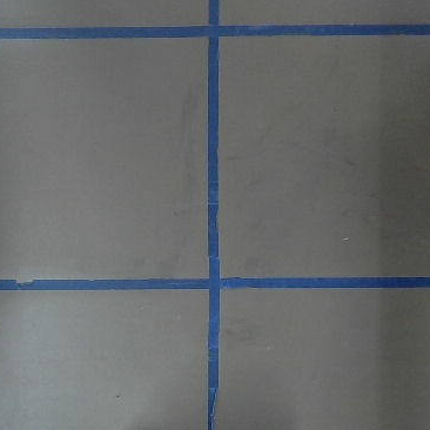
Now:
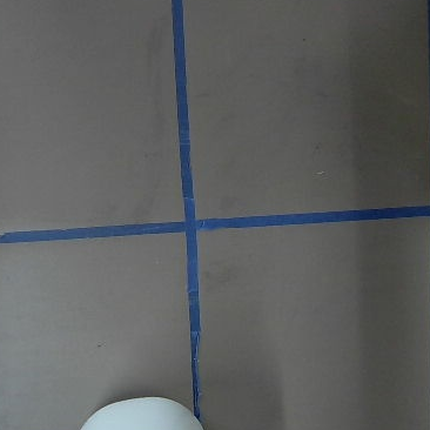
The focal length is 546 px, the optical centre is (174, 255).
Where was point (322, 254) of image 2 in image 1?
[344, 319]
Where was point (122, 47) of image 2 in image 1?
[158, 109]
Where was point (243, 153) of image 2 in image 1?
[270, 215]
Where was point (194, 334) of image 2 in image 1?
[212, 390]
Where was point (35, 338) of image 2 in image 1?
[56, 385]
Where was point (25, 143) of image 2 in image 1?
[59, 195]
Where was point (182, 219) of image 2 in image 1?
[206, 276]
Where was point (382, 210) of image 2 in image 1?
[406, 279]
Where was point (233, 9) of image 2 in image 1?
[267, 78]
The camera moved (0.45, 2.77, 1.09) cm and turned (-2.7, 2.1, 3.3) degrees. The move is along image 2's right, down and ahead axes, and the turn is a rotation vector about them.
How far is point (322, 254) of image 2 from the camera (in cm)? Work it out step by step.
Match in image 1: (344, 319)
Lens distortion: small
With the camera's turn undone = (344, 319) rotated by (2.7, -2.1, -3.3) degrees = (324, 283)
Parallax in y = 283 − 254 = 29 px
Pixels from centre = 283 − 255 = 28 px
Depth = (focal length × move down − pixels from centre × move ahead) / parallax = (546 × 2.77 − 28 × 1.09) / 29 = (1512.42 − 30.52) / 29 = 1481.9 / 29 = 51.1 cm
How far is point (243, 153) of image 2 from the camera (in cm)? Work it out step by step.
Match in image 1: (270, 215)
Lens distortion: small
With the camera's turn undone = (270, 215) rotated by (2.7, -2.1, -3.3) degrees = (247, 184)
Parallax in y = 184 − 153 = 31 px
Pixels from centre = 184 − 255 = -71 px
Depth = (focal length × move down − pixels from centre × move ahead) / parallax = (546 × 2.77 − (-71) × 1.09) / 31 = (1512.42 − (-77.39)) / 31 = 1589.81 / 31 = 51.3 cm
